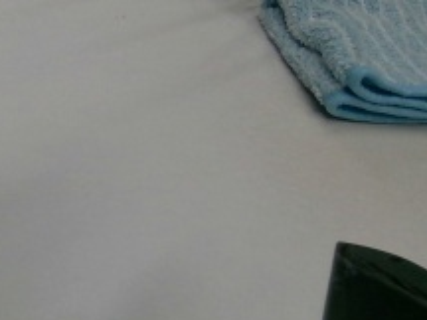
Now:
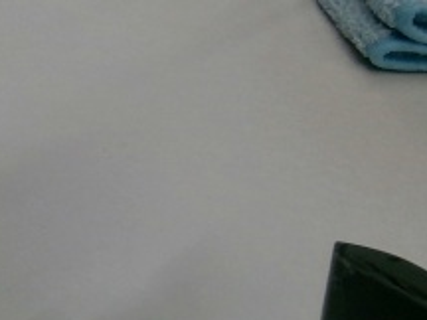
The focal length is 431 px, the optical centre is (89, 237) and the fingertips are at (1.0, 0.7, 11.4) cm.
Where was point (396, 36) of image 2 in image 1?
[347, 91]
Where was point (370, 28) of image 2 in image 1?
[327, 80]
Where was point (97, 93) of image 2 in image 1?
[81, 130]
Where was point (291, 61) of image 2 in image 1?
[256, 107]
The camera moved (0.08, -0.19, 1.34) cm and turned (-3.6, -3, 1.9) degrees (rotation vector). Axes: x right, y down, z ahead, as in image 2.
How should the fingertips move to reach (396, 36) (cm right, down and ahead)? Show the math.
Same point in image 1: (347, 91)
Lens distortion: small
Corrected for the turn = (347, 91) rotated by (3.6, 3, -1.9) degrees = (380, 45)
Disparity in x = 380 - 396 = -16 px
Pixels from centre = 380 - 89 = 291 px
Depth = (focal length × move right - pixels from centre × move ahead) / disparity = (431 × 0.08 - 291 × 1.34) / (-16) = (34.48 - 389.94) / (-16) = -355.46 / (-16) = 22.2 cm
Right of the camera ≈ 16.0 cm
Down from the camera ≈ -10.5 cm
Offset = (right, down, depth) - fingertips = (16.0, -10.5, 22.2) - (1.0, 0.7, 11.4) = (15.0, -11.2, 10.8) cm
Is that point where the fingertips would close? no
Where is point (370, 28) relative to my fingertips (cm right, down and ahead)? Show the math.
Same point in image 1: (327, 80)
Lens distortion: small, but the point shifts too little to triangulate reliably
Depth by eye ≈ 22.6 cm
Right of the camera ≈ 14.9 cm
Down from the camera ≈ -11.1 cm
Offset = (right, down, depth) - fingertips = (14.9, -11.1, 22.6) - (1.0, 0.7, 11.4) = (13.9, -11.8, 11.2) cm
Is that point where the fingertips would close? no
